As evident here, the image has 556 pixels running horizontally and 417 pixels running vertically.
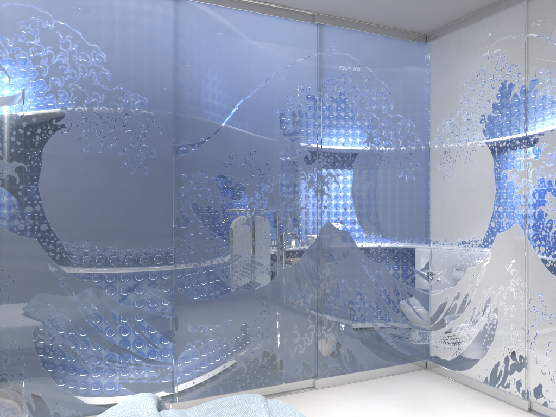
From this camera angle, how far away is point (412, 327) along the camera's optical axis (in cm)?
390

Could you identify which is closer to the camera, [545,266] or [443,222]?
[545,266]

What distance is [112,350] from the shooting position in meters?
2.96

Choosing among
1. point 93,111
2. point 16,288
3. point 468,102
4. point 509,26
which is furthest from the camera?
point 468,102

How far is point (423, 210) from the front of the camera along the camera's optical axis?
13.0 ft

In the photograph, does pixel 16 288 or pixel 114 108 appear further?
pixel 114 108

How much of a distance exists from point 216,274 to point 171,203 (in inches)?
21.8

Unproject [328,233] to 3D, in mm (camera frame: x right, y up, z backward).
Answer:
(376, -187, -3563)

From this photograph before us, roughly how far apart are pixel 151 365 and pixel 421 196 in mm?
2433

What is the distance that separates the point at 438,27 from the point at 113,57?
8.15ft

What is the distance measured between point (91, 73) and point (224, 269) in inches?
58.4

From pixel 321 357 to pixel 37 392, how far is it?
1868mm

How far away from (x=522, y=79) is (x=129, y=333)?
301 cm

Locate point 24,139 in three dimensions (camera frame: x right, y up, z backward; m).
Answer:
(-1.45, 0.40, -2.75)

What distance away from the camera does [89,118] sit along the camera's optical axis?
9.51 feet

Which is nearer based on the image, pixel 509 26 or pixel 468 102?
pixel 509 26

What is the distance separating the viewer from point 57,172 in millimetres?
2825

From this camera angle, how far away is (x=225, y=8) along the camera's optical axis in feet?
10.6

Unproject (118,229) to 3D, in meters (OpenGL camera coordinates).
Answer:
(-0.98, -0.13, -2.97)

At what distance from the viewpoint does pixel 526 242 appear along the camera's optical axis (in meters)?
3.14

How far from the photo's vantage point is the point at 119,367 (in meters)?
2.97

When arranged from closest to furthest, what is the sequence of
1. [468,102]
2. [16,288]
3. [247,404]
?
1. [247,404]
2. [16,288]
3. [468,102]

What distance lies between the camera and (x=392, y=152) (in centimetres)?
382
